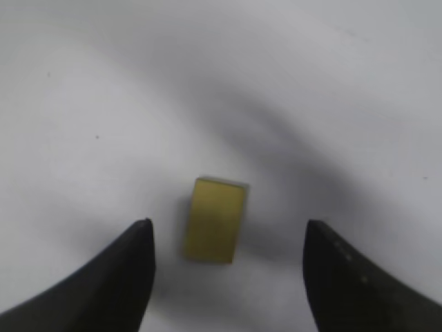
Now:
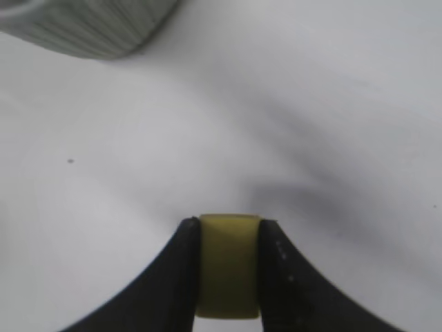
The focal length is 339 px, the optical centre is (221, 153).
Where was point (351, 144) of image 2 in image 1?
[329, 99]
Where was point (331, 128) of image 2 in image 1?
[304, 77]
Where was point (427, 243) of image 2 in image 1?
[414, 224]
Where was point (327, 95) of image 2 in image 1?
[302, 32]
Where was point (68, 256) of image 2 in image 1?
out of view
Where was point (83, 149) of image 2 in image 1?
out of view
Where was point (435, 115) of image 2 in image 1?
[432, 65]
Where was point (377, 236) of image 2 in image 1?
[354, 216]
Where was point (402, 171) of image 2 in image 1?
[389, 134]
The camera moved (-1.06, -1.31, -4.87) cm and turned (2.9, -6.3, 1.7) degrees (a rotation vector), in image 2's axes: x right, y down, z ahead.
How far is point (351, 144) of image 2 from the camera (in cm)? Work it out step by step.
Match in image 1: (329, 99)
Lens distortion: small
With the camera's turn undone = (329, 99) rotated by (-2.9, 6.3, -1.7) degrees = (369, 111)
Parallax in y = 111 - 144 = -33 px
Pixels from centre = 111 - 153 = -42 px
Depth = (focal length · move down - pixels from centre · move ahead) / parallax = (339 · (-1.31) - (-42) · (-4.87)) / (-33) = (-444.09 - 204.54) / (-33) = -648.63 / (-33) = 19.7 cm
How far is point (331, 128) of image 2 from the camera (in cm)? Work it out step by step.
Match in image 1: (304, 77)
Lens distortion: small
With the camera's turn undone = (304, 77) rotated by (-2.9, 6.3, -1.7) degrees = (342, 90)
Parallax in y = 90 - 128 = -38 px
Pixels from centre = 90 - 153 = -63 px
Depth = (focal length · move down - pixels from centre · move ahead) / parallax = (339 · (-1.31) - (-63) · (-4.87)) / (-38) = (-444.09 - 306.81) / (-38) = -750.9 / (-38) = 19.8 cm
